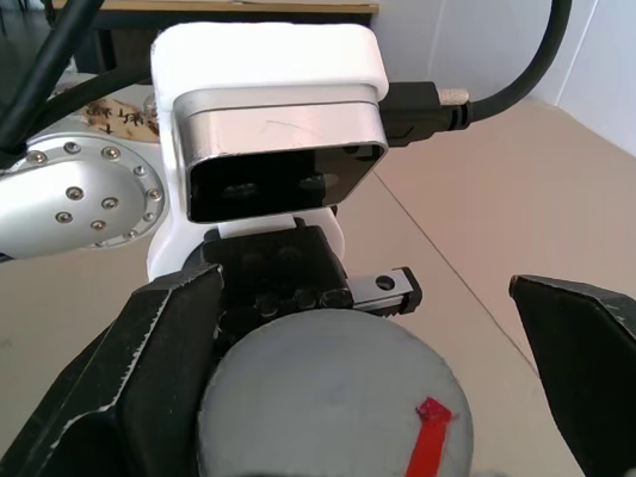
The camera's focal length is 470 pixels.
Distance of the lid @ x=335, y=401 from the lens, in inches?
Roughly 3.2 inches from the viewpoint.
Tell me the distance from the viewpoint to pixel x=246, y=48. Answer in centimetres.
It's about 9.0 centimetres away.
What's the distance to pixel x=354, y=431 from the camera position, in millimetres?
It's about 78 millimetres away.
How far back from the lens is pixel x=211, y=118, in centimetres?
Estimated at 8.7 centimetres.
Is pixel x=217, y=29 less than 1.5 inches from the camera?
no
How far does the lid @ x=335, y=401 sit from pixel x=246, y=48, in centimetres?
My estimate is 6.7 centimetres.
